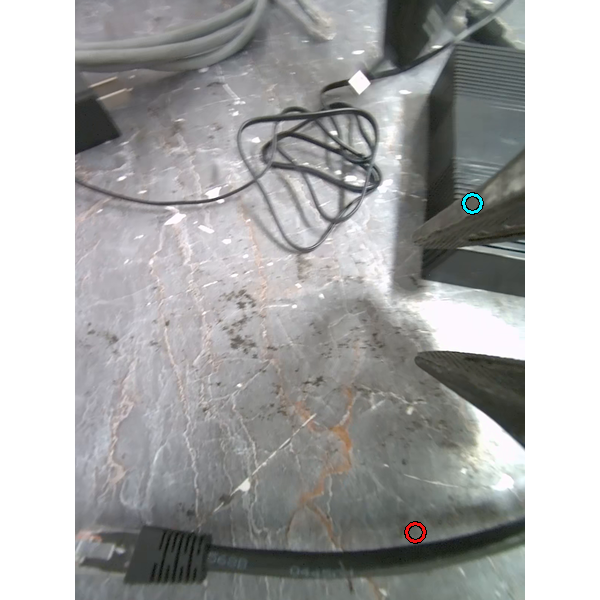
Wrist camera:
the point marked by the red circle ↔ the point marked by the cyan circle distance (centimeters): 11.3
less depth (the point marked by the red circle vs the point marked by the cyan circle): point marked by the cyan circle
